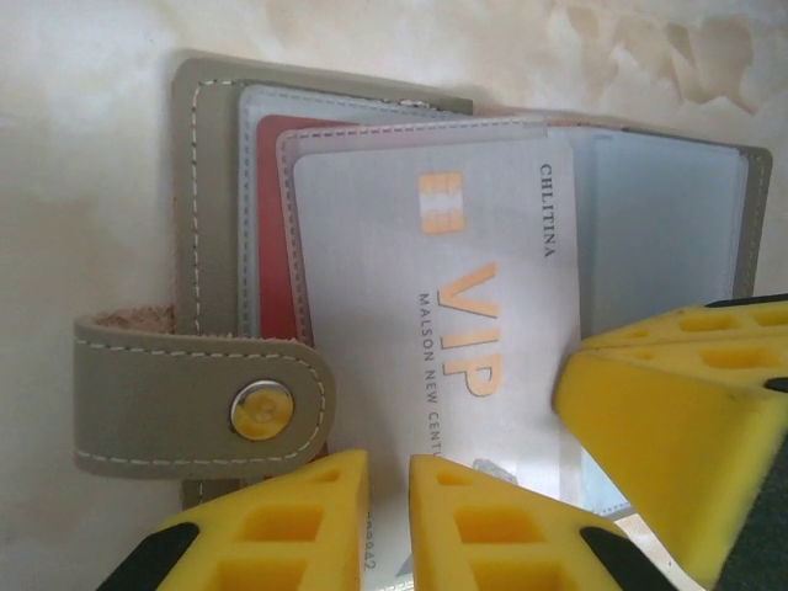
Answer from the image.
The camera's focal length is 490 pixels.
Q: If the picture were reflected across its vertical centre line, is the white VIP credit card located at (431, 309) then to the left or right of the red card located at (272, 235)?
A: Left.
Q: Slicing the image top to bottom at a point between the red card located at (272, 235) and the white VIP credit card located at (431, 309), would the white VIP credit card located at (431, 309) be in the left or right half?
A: Right.
